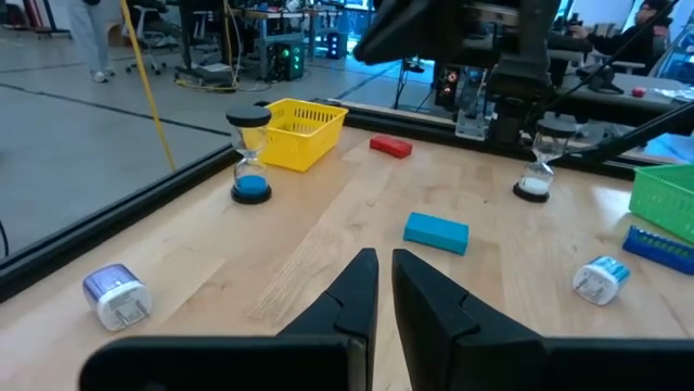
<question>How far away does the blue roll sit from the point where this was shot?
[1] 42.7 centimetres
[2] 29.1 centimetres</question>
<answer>2</answer>
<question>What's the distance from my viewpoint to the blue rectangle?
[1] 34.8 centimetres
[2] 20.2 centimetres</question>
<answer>1</answer>
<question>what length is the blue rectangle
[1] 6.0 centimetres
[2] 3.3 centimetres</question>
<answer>1</answer>
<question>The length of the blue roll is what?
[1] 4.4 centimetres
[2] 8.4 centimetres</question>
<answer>1</answer>
